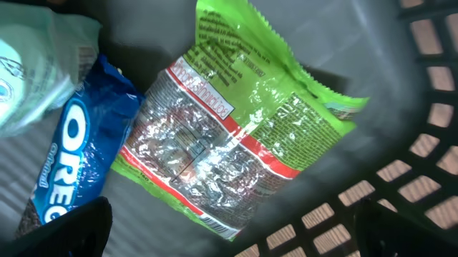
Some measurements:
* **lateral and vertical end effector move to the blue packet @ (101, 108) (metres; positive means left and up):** [+0.081, +0.020]
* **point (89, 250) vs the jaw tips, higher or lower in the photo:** lower
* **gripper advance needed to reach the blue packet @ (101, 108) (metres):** 0.067
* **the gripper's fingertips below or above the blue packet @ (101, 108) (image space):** below
